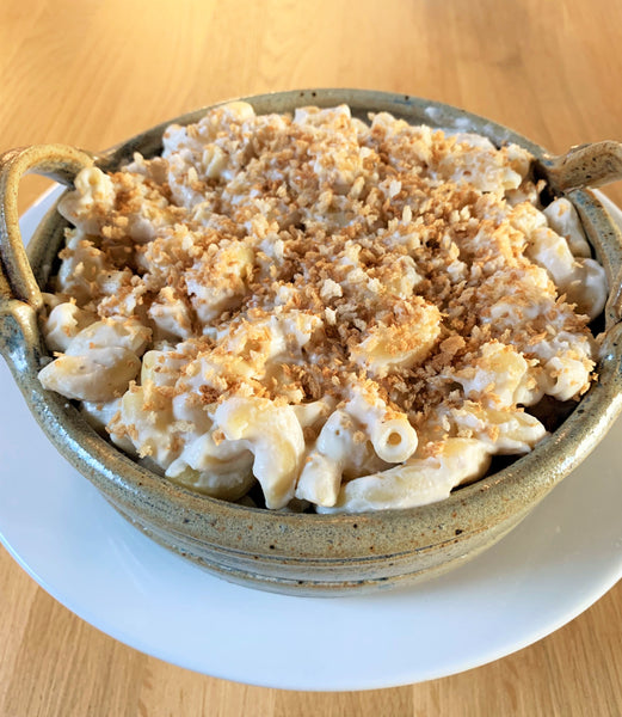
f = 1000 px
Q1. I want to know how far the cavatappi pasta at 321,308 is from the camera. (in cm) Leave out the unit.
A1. 25.0

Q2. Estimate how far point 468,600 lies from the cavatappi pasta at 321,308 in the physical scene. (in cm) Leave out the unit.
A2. 8.1

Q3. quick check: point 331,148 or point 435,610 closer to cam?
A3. point 435,610

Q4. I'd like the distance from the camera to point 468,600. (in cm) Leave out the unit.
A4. 24.8

